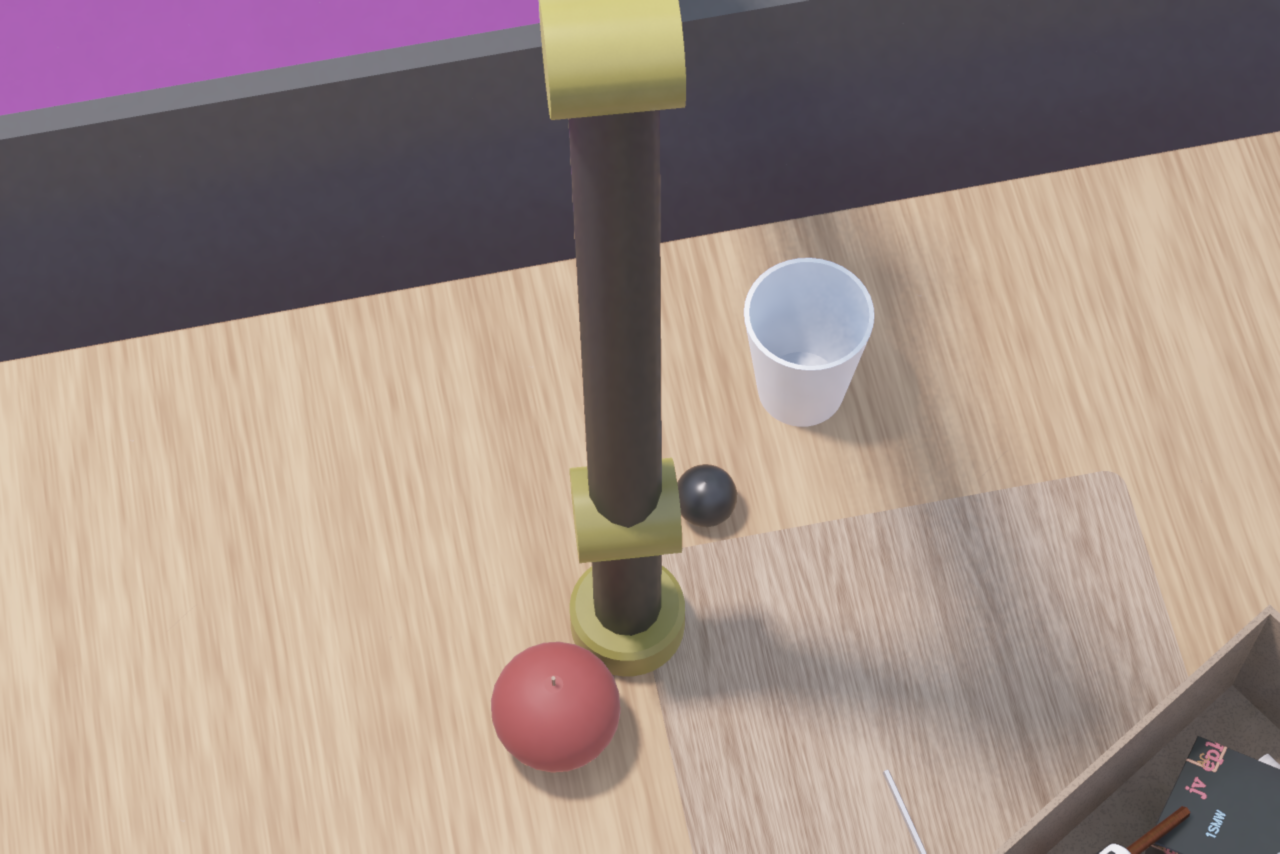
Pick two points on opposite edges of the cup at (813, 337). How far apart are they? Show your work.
Real size: about 11.6 cm
Edge pixels: (799, 259), (828, 418)
Apparent size = sqrt((828 - 799)^2 + (418 - 259)^2) = 162 px
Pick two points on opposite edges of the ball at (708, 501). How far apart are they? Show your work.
Real size: about 4.2 cm
Edge pixels: (704, 464), (711, 526)
Apparent size = sqrt((711 - 704)^2 + (526 - 464)^2) = 62 px
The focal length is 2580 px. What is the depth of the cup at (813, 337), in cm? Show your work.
Distance = focal length * real size / apparent size = 2580 * 11.6 / 162 = 184.7 cm
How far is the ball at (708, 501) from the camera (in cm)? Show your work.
Distance = focal length * real size / apparent size = 2580 * 4.2 / 62 = 174.8 cm
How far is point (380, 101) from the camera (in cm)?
181.7
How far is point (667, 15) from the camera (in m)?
1.176
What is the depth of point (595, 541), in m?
1.540
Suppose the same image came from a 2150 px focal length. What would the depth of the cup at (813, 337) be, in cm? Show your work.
Distance = focal length * real size / apparent size = 2150 * 11.6 / 162 = 154.0 cm
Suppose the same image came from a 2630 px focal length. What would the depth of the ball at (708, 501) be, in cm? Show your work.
Distance = focal length * real size / apparent size = 2630 * 4.2 / 62 = 178.2 cm
